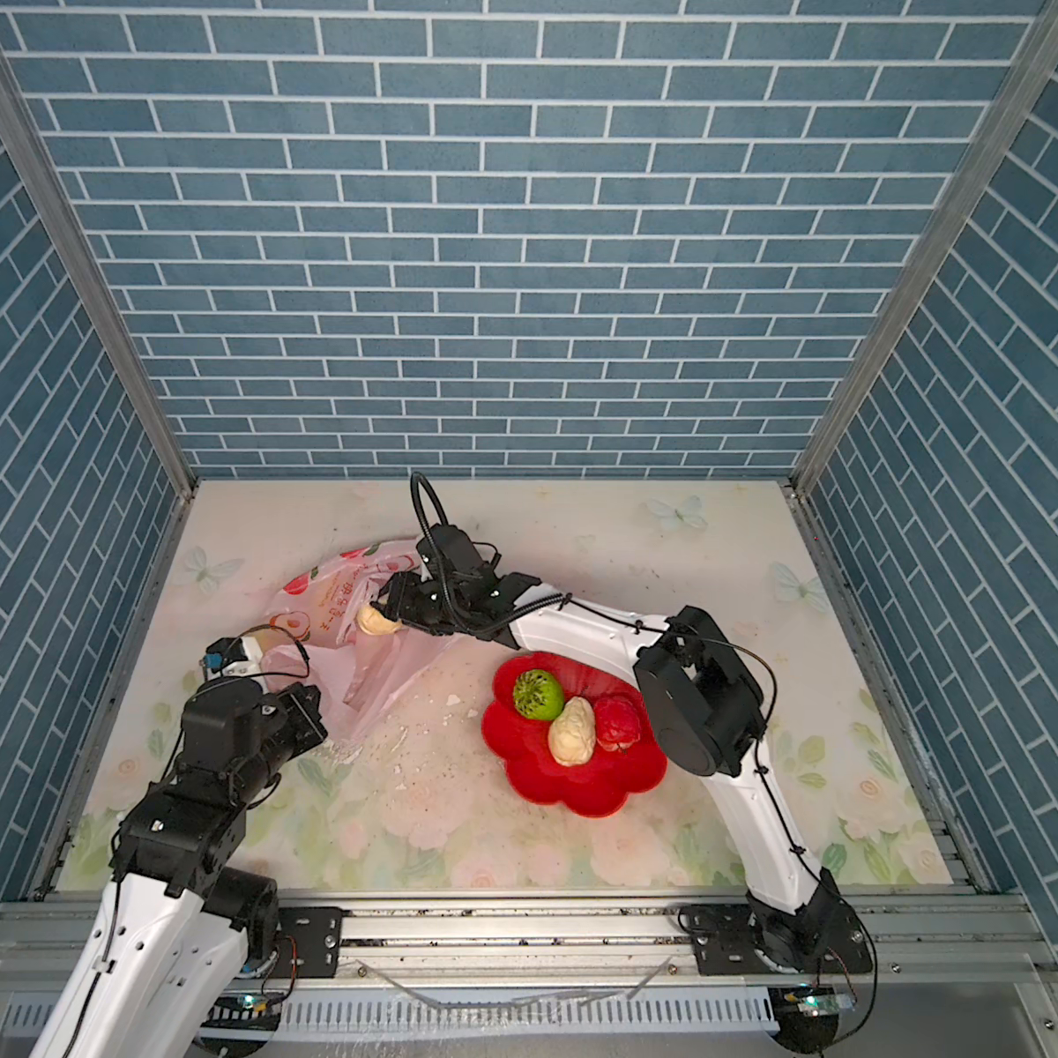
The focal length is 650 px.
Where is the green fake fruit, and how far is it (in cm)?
(539, 696), 87.8 cm
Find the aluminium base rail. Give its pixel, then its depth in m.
(513, 980), 0.733 m
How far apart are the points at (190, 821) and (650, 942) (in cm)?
55.9
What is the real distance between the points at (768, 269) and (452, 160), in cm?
48.2
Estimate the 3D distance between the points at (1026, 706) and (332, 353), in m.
1.060
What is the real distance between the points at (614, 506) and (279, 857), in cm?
79.9
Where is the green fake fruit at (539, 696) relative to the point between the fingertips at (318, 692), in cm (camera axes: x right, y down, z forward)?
27.5, 2.8, 9.9
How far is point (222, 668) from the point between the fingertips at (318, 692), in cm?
14.5
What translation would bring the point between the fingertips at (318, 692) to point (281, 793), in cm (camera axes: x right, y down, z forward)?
-7.0, 15.6, 8.9
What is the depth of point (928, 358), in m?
0.946
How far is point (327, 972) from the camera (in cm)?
73.0
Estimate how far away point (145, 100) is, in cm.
78.6
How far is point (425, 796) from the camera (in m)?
0.863
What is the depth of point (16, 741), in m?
0.807
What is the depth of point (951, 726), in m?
0.895
